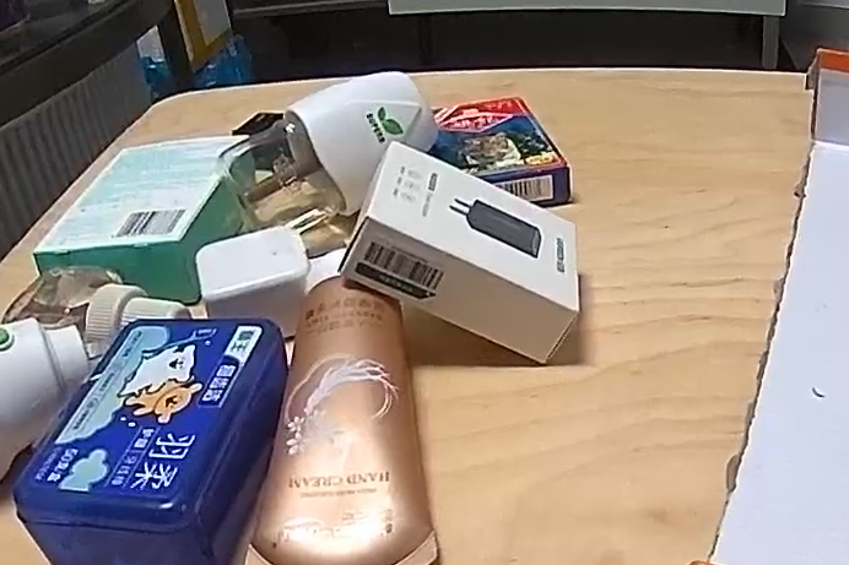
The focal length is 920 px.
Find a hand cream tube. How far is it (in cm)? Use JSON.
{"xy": [344, 447], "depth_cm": 25.4}
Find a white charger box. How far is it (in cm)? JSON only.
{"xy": [469, 257], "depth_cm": 28.0}
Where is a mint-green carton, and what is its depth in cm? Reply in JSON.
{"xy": [133, 215], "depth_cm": 35.8}
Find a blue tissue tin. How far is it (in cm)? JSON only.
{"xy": [153, 450], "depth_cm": 24.1}
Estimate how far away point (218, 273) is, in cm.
32.2
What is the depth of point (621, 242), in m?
0.358
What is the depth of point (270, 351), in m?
0.277
